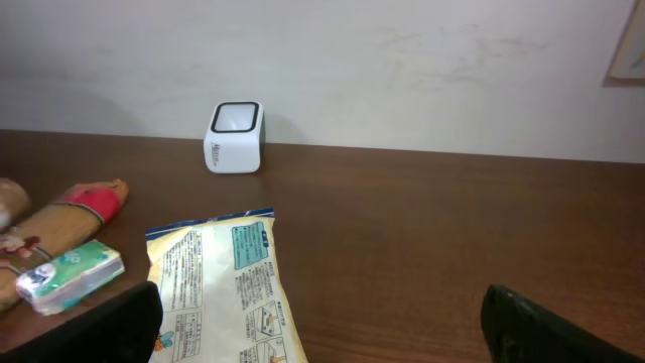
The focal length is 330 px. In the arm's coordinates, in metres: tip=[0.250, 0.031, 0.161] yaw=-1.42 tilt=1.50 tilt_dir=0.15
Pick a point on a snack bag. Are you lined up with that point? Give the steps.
Snack bag: at (217, 282)
Going straight down, the gripper lands: below the picture
Gap right in the picture ≈ -0.095 m
Gap up in the picture ≈ 0.145 m
Picture right, in the arm's axes = (cos(yaw), sin(yaw)) = (cos(-1.42), sin(-1.42)) = (0.150, -0.989)
Picture up, in the arm's axes = (-sin(yaw), cos(yaw)) = (0.989, 0.150)
Move = gap right × picture right + gap up × picture up = -0.095 × (0.150, -0.989) + 0.145 × (0.989, 0.150) = (0.129, 0.116) m
Target = tip + move = (0.250, 0.031) + (0.129, 0.116) = (0.379, 0.147) m
Distance to move = √(0.129² + 0.116²) = 0.173 m
Lined up (within 0.02 m)? 0.173 ≥ 0.02, so no
